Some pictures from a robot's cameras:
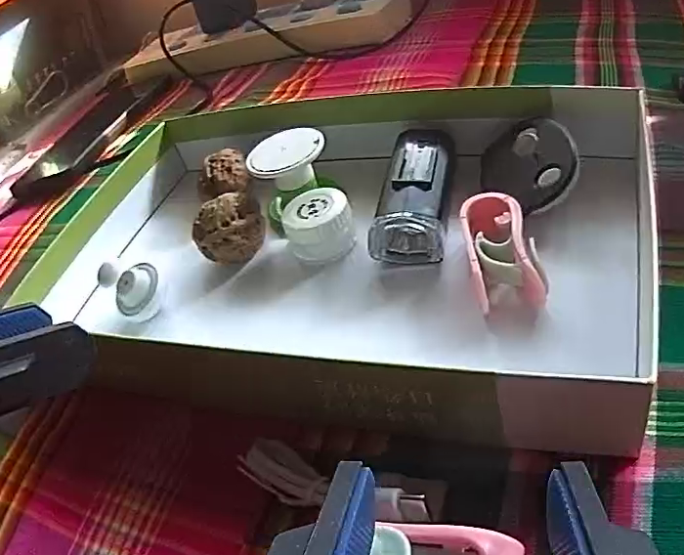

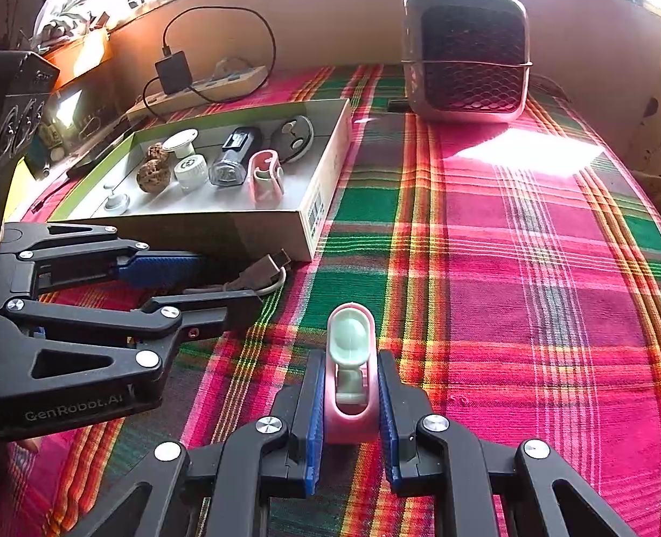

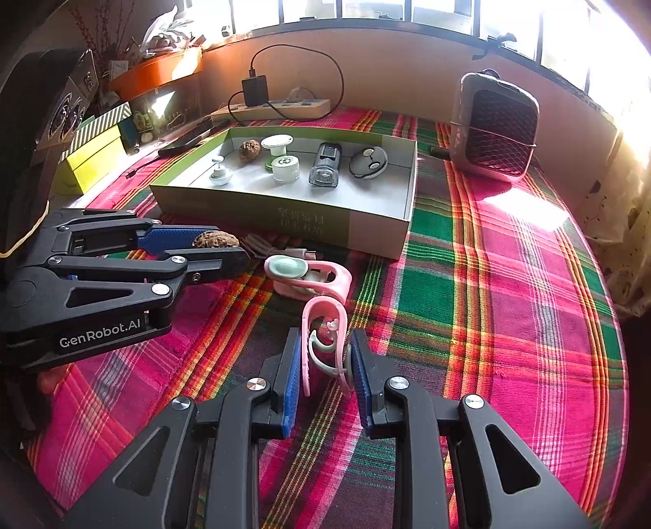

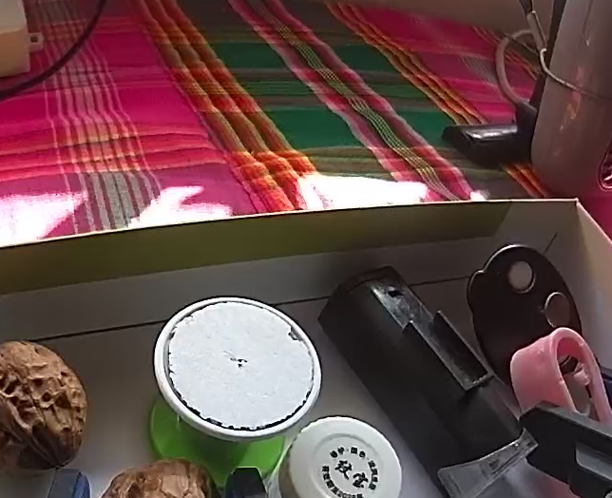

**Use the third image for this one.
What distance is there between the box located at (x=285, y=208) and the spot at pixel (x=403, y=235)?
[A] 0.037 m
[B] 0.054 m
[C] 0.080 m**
C

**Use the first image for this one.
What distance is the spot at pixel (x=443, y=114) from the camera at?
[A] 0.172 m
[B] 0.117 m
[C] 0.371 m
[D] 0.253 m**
D

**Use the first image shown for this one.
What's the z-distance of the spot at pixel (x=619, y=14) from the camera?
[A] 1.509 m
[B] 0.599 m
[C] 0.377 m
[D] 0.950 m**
C

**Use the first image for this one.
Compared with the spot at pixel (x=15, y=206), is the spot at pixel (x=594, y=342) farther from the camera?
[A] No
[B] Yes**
A

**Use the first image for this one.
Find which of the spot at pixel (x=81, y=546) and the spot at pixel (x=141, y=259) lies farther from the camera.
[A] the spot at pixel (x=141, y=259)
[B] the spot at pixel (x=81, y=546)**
A

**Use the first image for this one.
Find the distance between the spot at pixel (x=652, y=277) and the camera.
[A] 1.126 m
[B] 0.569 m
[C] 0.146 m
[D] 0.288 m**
C

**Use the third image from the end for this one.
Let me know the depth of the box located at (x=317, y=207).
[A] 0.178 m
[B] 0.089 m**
A

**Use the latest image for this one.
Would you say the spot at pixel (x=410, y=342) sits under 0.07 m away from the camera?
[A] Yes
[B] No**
B

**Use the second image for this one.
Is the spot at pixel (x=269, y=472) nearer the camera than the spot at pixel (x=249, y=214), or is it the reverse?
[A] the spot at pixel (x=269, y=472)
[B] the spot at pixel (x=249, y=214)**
A

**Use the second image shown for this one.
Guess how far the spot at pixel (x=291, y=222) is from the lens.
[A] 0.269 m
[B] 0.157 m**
B

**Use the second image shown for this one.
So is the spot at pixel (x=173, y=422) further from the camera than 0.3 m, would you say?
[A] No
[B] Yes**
A

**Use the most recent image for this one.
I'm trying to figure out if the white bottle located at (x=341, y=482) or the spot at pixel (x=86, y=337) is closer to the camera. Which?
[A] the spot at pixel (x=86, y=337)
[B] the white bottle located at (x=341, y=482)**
B

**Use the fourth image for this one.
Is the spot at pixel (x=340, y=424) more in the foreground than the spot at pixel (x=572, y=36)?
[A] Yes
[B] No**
A

